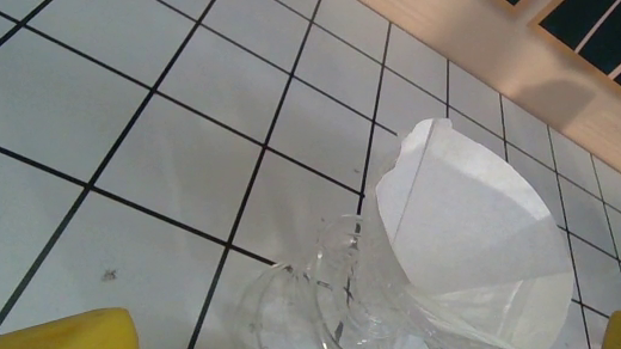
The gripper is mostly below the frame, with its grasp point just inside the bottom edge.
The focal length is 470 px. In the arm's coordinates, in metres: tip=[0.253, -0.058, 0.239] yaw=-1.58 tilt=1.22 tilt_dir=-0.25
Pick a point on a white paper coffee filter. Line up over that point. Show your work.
White paper coffee filter: pixel (461, 218)
Going straight down, the gripper lands: below the image
Gap right in the image ≈ 0.099 m
Gap up in the image ≈ 0.097 m
Image right, in the arm's axes = (cos(yaw), sin(yaw)) = (cos(-1.58), sin(-1.58)) = (-0.009, -1.000)
Image up, in the arm's axes = (-sin(yaw), cos(yaw)) = (1.000, -0.009)
Move = gap right * image right + gap up * image up = 0.099 * (-0.009, -1.000) + 0.097 * (1.000, -0.009) = (0.096, -0.100) m
Goal = tip + move = (0.253, -0.058) + (0.096, -0.100) = (0.349, -0.158) m
Distance to move = sqrt(0.096^2 + (-0.100)^2) = 0.139 m
Already lined up (within 0.02 m)? 0.139 >= 0.02, so no
